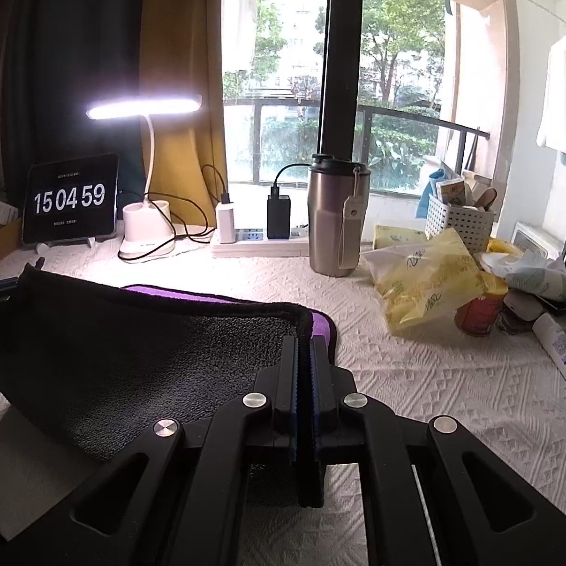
The width of the steel tumbler near (335,216) is 80 millimeters.
In the depth comparison of the steel tumbler near (335,216) and the towel near (141,344), the closer one is the towel.
